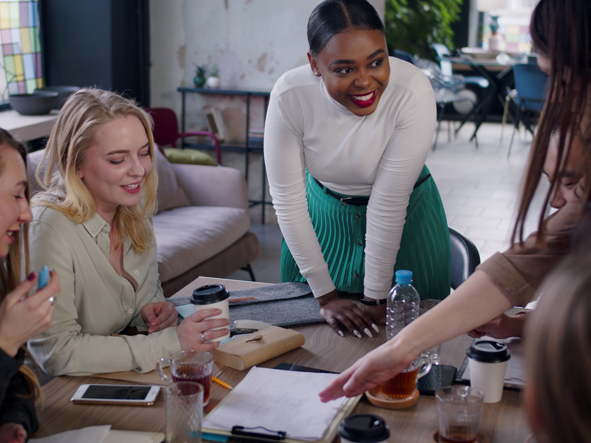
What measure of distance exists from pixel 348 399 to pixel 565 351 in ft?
2.09

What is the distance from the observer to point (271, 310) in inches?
64.2

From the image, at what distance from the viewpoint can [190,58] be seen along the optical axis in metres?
4.94

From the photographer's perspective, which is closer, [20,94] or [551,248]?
[551,248]

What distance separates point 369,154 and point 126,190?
2.07 ft

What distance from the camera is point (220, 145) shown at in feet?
16.0

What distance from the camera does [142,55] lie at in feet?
16.0

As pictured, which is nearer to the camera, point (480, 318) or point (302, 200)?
point (480, 318)

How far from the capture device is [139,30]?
479cm

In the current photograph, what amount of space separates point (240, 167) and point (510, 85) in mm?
5266

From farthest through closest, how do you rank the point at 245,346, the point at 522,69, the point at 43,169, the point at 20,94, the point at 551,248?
the point at 522,69 → the point at 20,94 → the point at 43,169 → the point at 245,346 → the point at 551,248

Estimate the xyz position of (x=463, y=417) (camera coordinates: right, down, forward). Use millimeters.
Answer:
(268, 313, 1005)

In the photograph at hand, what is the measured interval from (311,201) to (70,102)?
0.73 meters

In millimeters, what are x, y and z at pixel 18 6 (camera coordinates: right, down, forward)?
(-1882, -1461, 4273)

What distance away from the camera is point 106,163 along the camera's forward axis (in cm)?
153

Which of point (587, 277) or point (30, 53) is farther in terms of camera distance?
point (30, 53)

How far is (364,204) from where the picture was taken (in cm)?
179

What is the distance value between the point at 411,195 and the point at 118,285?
0.84 m

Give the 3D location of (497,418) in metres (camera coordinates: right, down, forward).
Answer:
(0.36, 0.35, 1.11)

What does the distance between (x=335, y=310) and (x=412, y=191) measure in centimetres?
45

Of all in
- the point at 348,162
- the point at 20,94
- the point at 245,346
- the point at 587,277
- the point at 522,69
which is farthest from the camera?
the point at 522,69

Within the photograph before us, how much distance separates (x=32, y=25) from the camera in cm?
442

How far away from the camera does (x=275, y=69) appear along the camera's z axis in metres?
4.76
